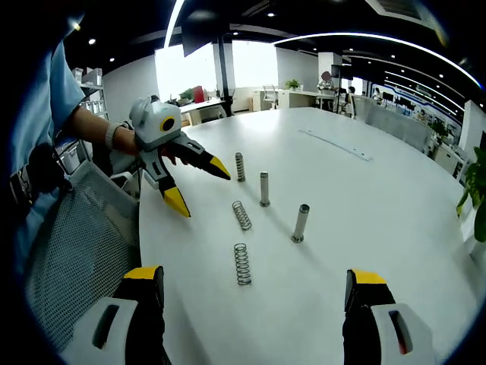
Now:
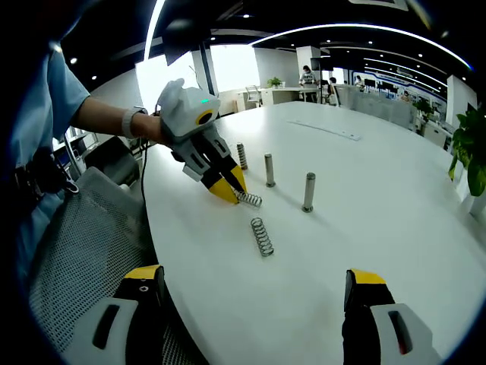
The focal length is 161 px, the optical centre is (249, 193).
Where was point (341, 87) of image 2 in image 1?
[358, 98]
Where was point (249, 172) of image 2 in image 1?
[246, 185]
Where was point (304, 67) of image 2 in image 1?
[325, 72]
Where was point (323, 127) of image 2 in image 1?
[334, 141]
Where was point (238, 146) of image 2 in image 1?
[237, 156]
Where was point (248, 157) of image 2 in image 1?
[247, 168]
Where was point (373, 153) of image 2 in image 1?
[382, 178]
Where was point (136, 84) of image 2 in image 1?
[154, 70]
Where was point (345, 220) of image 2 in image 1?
[335, 256]
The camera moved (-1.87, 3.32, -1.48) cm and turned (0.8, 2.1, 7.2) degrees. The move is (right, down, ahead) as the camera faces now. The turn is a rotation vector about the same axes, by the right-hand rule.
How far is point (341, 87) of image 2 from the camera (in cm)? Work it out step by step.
Same point in image 1: (358, 98)
Lens distortion: too large to triangulate
Depth by eye: about 127.0 cm
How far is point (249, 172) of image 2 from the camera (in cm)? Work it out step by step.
Same point in image 1: (246, 185)
Lens distortion: small
Without the rotation = (246, 185) rotated by (-0.8, -2.1, -7.2) degrees = (239, 188)
Shift in y = 188 - 172 = 16 px
Pixels from centre = 188 - 193 = -5 px
Depth = (focal length * move down - pixels from centre * move ahead) / shift = (161 * 3.32 - (-5) * (-1.48)) / 16 = (534.52 - 7.4) / 16 = 527.12 / 16 = 32.9 cm
